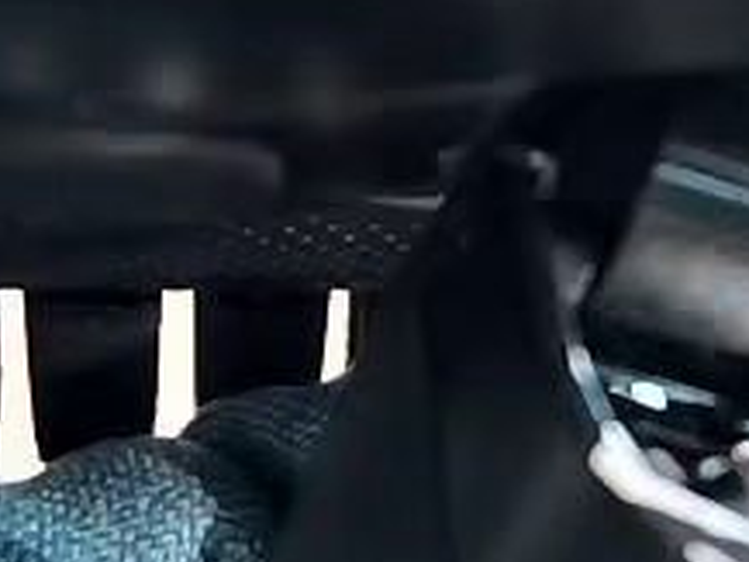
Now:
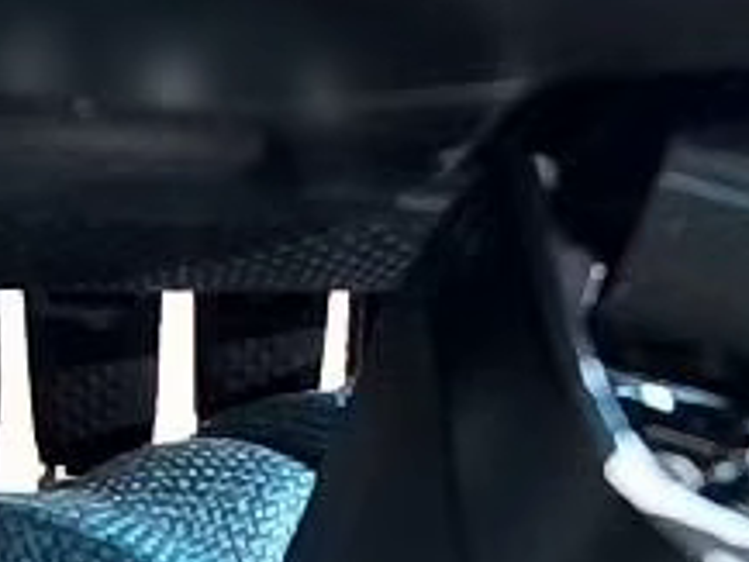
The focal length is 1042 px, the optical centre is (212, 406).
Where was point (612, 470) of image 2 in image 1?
moved
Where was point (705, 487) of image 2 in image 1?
on the gripper
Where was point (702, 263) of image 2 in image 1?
on the gripper
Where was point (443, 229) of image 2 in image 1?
on the gripper
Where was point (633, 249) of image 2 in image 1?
on the gripper
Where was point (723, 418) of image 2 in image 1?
on the gripper
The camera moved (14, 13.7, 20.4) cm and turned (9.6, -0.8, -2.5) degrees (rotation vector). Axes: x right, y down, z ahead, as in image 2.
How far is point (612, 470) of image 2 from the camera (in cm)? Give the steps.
In image 1: it moved, so can't triangulate
Estimated depth ~ 7.2 cm
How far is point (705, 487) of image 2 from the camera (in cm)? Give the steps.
In image 1: it moves with the camera, so can't triangulate
Estimated depth ~ 7.8 cm
